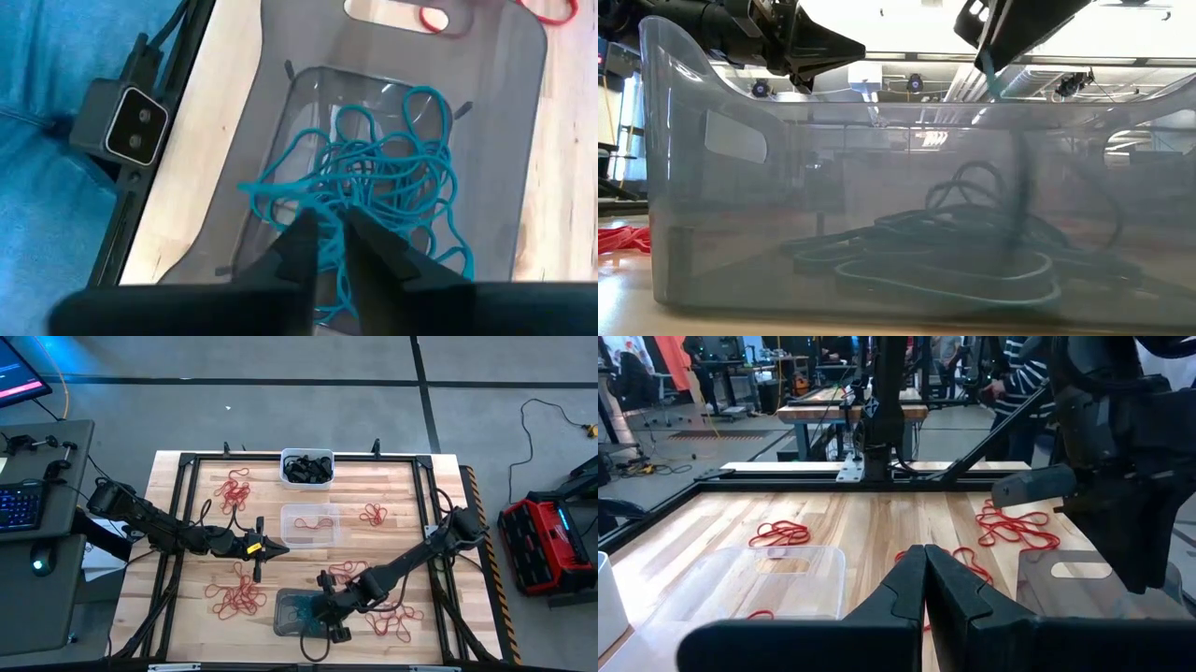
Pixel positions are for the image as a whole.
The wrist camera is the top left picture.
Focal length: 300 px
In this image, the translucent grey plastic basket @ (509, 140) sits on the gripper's right.
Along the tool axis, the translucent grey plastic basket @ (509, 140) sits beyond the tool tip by 0.107 meters.
